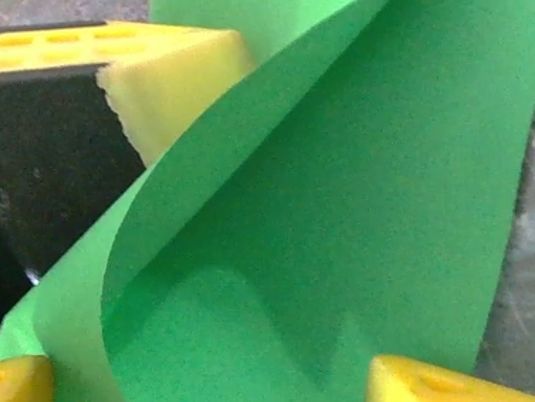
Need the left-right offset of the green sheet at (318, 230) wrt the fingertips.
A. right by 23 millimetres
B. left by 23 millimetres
A

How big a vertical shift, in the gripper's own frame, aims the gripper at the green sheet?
Up by 10 millimetres

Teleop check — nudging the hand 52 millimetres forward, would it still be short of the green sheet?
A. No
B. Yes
A

